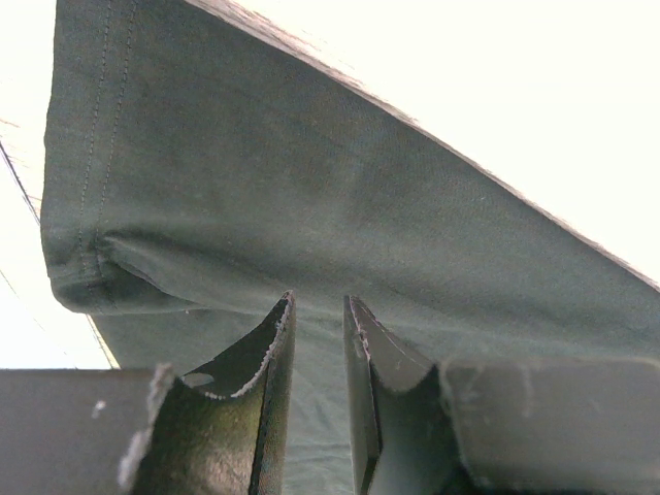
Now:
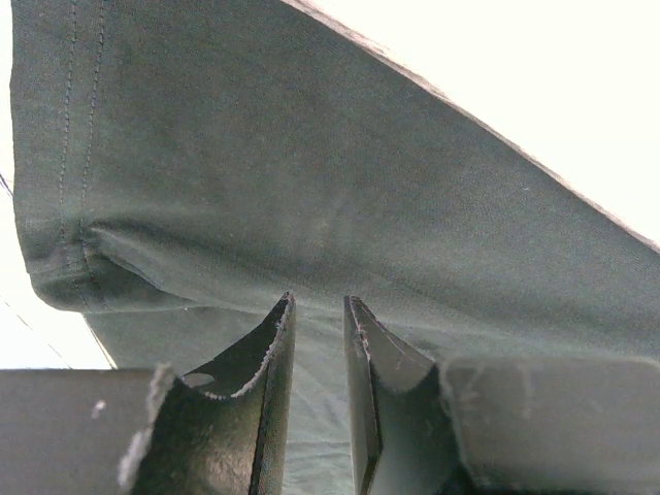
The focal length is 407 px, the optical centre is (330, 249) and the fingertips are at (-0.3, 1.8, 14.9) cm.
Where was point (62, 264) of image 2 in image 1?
[78, 269]
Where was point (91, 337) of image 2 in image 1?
[95, 338]
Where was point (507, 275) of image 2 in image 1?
[474, 275]
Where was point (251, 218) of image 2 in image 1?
[247, 227]
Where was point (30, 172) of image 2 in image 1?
[57, 187]
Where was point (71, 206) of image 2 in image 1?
[89, 217]
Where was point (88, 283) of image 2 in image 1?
[100, 287]
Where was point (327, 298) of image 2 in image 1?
[315, 299]
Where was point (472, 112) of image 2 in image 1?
[434, 134]
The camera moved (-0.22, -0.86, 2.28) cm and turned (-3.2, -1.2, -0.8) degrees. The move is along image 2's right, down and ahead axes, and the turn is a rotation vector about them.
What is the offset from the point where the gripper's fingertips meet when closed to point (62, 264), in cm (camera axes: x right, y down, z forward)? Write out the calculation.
In image 1: (78, 269)
Lens distortion: small
Without the rotation = (78, 269) rotated by (3.2, 1.2, 0.8) degrees = (90, 243)
Shift in x = 90 - 62 = 28 px
Pixels from centre = 90 - 330 = -240 px
Depth = (focal length × move right - pixels from centre × move ahead) / shift = (407 × (-0.22) - (-240) × 2.28) / 28 = (-89.54 - (-547.2)) / 28 = 457.66 / 28 = 16.3 cm
Right of the camera ≈ -10.9 cm
Down from the camera ≈ 0.6 cm
Offset = (right, down, depth) - fingertips = (-10.9, 0.6, 16.3) - (-0.3, 1.8, 14.9) = (-10.6, -1.2, 1.4) cm
Would the fingertips close on that exact spot? no
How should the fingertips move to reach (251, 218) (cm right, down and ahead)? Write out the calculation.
In image 1: (247, 227)
Lens distortion: small
Without the rotation = (247, 227) rotated by (3.2, 1.2, 0.8) degrees = (256, 203)
Shift in y = 203 - 218 = -15 px
Pixels from centre = 203 - 249 = -46 px
Depth = (focal length × move down - pixels from centre × move ahead) / shift = (407 × (-0.86) - (-46) × 2.28) / (-15) = (-350.02 - (-104.88)) / (-15) = -245.14 / (-15) = 16.3 cm
Right of the camera = (x - centre x) × depth / focal length = (251 - 330) × 16.3 / 407 = -3.2 cm
Down from the camera = (y - centre y) × depth / focal length = (218 - 249) × 16.3 / 407 = -1.2 cm
Offset = (right, down, depth) - fingertips = (-3.2, -1.2, 16.3) - (-0.3, 1.8, 14.9) = (-2.9, -3.0, 1.4) cm
Would the fingertips close on that exact spot? no
